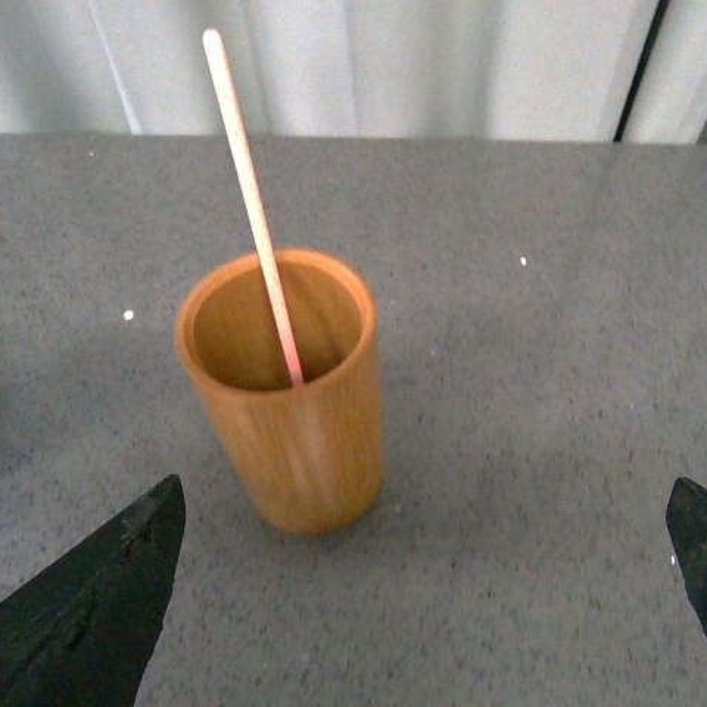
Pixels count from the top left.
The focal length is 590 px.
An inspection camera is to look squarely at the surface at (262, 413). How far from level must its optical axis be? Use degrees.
roughly 1 degree
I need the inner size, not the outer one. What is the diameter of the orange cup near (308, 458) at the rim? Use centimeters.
roughly 7.3 cm
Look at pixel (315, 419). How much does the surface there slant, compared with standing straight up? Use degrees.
roughly 3 degrees
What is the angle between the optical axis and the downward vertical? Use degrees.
roughly 38 degrees
